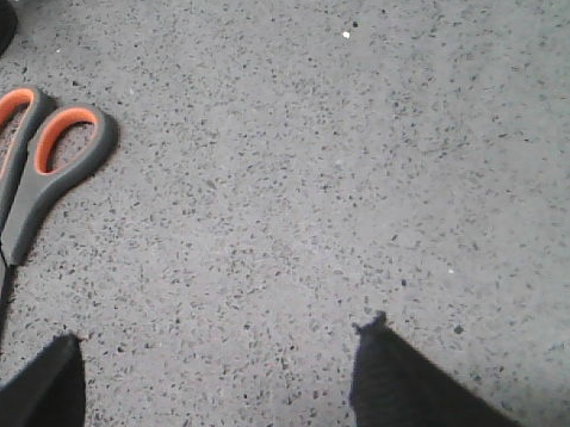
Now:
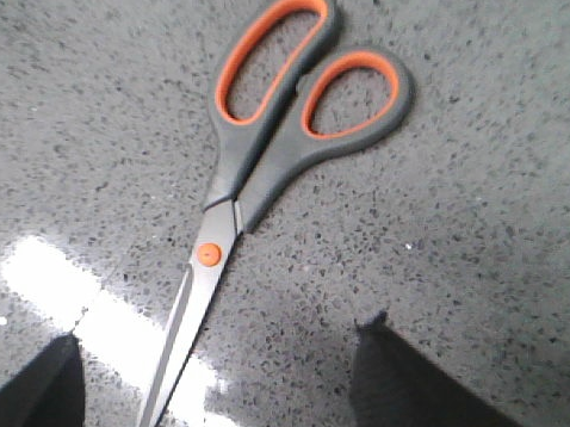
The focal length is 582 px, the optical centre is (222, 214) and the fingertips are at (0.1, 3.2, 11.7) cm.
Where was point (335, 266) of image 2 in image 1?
[94, 259]
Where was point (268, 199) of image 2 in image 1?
[26, 231]
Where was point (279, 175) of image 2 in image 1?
[28, 210]
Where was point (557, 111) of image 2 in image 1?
[214, 101]
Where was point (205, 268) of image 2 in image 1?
out of view
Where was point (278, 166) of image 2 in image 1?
[26, 204]
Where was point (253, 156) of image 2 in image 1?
[4, 205]
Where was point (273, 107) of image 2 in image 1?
[12, 167]
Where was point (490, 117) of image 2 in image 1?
[173, 121]
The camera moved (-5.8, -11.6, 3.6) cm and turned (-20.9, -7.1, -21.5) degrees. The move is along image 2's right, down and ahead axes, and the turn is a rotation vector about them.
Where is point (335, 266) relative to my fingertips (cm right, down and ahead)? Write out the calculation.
In image 1: (94, 259)
Lens distortion: small
With the camera's turn undone = (94, 259) rotated by (20.9, 7.1, 21.5) degrees = (195, 9)
Shift in y = 9 - 266 = -257 px
Pixels from centre = 9 - 214 = -205 px
Depth = (focal length * move down - pixels from centre * move ahead) / shift = (582 * (-11.6) - (-205) * 3.6) / (-257) = (-6751.2 - (-738)) / (-257) = -6013.2 / (-257) = 23.4 cm
Right of the camera = (x - centre x) * depth / focal length = (335 - 222) * 23.4 / 582 = 4.5 cm
Down from the camera = (y - centre y) * depth / focal length = (266 - 214) * 23.4 / 582 = 2.1 cm
From the fingertips = (right, down, depth) - fingertips = (4.5, 2.1, 23.4) - (0.1, 3.2, 11.7) = (4.4, -1.1, 11.7) cm
If I closed now, would that point be between the fingertips? no
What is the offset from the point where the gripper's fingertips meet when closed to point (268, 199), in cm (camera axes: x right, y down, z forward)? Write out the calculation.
In image 1: (26, 231)
Lens distortion: small
With the camera's turn undone = (26, 231) rotated by (20.9, 7.1, 21.5) degrees = (139, -46)
Shift in y = -46 - 199 = -245 px
Pixels from centre = -46 - 214 = -260 px
Depth = (focal length * move down - pixels from centre * move ahead) / shift = (582 * (-11.6) - (-260) * 3.6) / (-245) = (-6751.2 - (-936)) / (-245) = -5815.2 / (-245) = 23.7 cm
Right of the camera = (x - centre x) * depth / focal length = (268 - 222) * 23.7 / 582 = 1.9 cm
Down from the camera = (y - centre y) * depth / focal length = (199 - 214) * 23.7 / 582 = -0.6 cm
From the fingertips = (right, down, depth) - fingertips = (1.9, -0.6, 23.7) - (0.1, 3.2, 11.7) = (1.8, -3.8, 12.0) cm
If I closed now, would that point be between the fingertips? no
